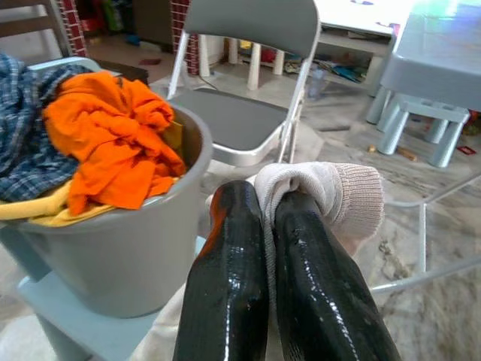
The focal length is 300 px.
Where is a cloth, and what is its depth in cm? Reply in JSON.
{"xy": [34, 167], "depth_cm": 37.2}
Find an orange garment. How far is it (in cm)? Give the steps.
Location: (106, 120)
Edges: (61, 152), (165, 129)
Span in the image = sqrt((165 - 61)^2 + (152 - 129)^2) = 107 px
Actual span: about 13.4 cm
Depth = focal length * actual span / span in the image = 300 * 13.4 / 107 = 37.6 cm
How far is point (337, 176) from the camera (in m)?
0.096
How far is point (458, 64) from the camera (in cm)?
38.4
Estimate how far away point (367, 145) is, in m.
1.557
